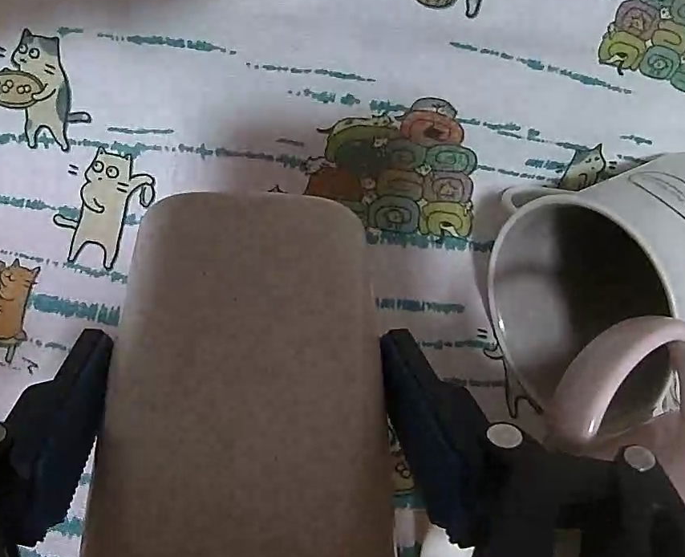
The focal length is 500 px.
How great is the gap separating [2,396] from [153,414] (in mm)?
95

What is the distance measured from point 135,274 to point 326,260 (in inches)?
1.80

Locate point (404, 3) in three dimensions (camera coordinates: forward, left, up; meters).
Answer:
(0.140, -0.023, 0.086)

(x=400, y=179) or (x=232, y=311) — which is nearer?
(x=232, y=311)

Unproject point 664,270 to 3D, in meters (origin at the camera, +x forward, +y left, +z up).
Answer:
(0.118, -0.092, -0.001)

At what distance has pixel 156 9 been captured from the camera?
0.135 metres

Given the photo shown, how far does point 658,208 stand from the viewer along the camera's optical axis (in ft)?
0.438

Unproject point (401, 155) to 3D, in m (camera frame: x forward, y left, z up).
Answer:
(0.195, -0.025, 0.049)

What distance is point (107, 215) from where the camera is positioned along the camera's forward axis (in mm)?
182

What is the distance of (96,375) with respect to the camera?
9.6 centimetres

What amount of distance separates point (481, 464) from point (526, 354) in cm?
11.7

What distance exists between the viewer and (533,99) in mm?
172

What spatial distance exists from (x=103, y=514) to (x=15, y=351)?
0.331 ft

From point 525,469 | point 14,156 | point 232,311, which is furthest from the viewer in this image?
point 14,156

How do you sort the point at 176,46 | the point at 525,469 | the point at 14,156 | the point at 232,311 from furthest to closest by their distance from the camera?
1. the point at 14,156
2. the point at 176,46
3. the point at 232,311
4. the point at 525,469

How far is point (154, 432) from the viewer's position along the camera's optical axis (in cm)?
8.8

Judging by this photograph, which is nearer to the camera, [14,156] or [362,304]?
[362,304]

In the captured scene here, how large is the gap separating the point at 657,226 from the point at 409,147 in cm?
10.3

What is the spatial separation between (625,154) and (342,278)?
0.163 meters

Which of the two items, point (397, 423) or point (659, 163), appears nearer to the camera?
point (397, 423)

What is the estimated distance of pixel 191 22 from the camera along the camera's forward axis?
0.461 ft

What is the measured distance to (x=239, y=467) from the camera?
87mm

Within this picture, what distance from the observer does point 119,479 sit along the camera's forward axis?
83 millimetres
